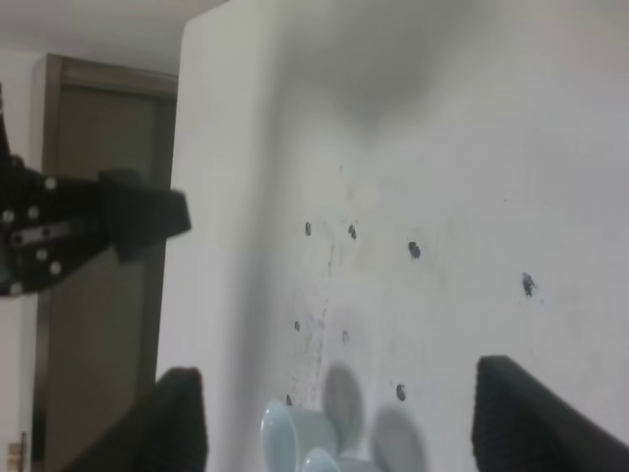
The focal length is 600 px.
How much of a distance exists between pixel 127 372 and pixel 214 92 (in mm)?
702

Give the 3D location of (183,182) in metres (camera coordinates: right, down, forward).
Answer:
(-0.170, -0.070, 0.761)

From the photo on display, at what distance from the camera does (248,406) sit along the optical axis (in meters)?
0.55

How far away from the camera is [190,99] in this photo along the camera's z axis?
29.14 inches

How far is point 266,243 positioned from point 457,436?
0.862ft

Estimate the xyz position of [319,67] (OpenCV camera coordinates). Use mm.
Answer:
(2, -126, 446)

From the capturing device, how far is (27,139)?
964mm

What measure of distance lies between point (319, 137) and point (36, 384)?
2.873 feet

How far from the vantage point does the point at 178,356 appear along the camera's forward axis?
0.76 m

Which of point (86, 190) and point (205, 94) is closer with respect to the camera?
point (86, 190)

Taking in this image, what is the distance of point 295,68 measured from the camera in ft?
1.58

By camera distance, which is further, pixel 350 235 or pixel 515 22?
pixel 350 235

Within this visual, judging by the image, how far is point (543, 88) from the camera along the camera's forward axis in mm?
266

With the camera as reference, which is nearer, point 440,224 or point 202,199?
point 440,224

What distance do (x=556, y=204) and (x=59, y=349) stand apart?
102.3cm

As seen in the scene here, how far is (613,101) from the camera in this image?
0.777ft

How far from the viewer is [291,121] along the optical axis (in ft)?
1.60
